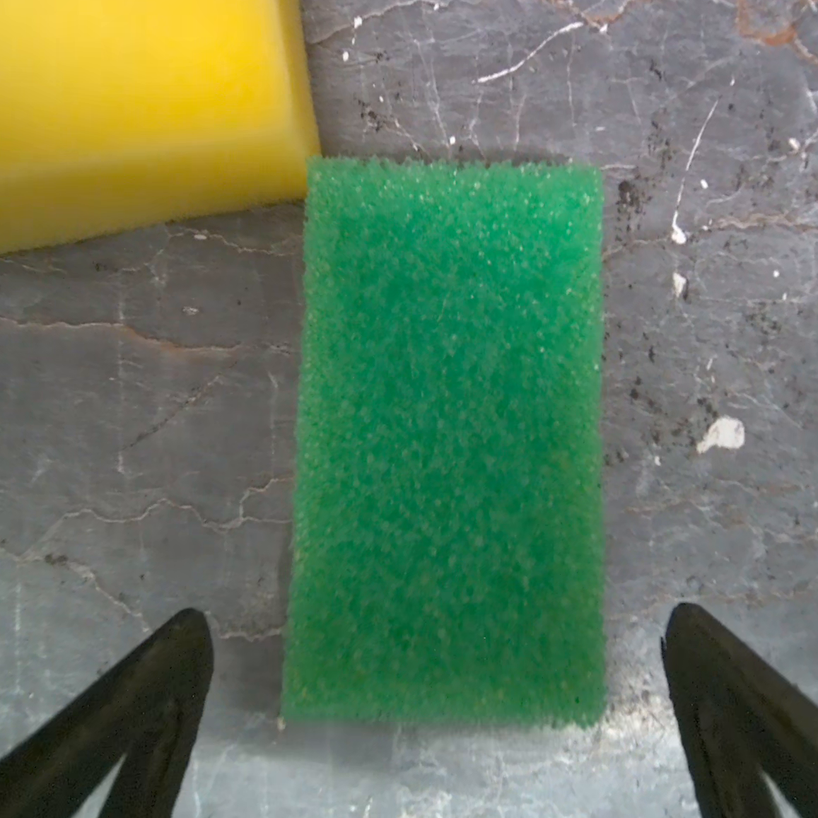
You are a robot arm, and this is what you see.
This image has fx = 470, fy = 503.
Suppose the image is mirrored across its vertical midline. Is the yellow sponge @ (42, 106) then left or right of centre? right
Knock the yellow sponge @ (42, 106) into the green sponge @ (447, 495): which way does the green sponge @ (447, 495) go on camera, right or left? right
